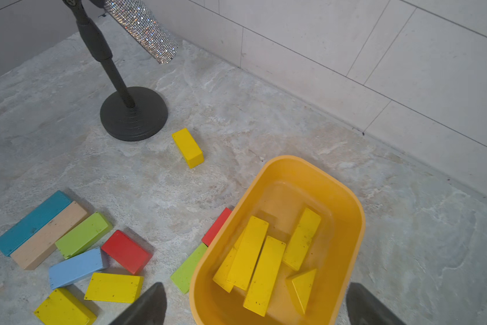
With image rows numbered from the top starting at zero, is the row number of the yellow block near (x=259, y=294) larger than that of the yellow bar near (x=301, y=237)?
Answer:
Yes.
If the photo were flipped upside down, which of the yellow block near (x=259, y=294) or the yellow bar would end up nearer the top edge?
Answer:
The yellow block.
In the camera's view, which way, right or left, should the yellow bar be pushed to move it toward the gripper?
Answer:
Left.
